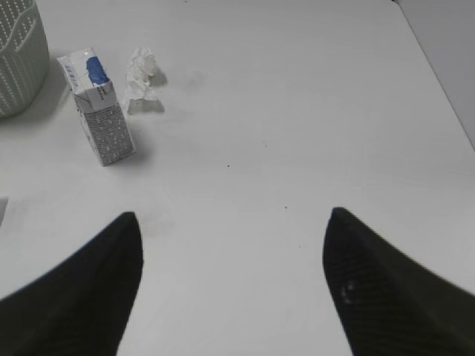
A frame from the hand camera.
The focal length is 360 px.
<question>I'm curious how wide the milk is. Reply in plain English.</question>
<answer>Around 3.6 cm across.</answer>
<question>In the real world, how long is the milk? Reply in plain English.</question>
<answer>It's 11.8 cm long.</answer>
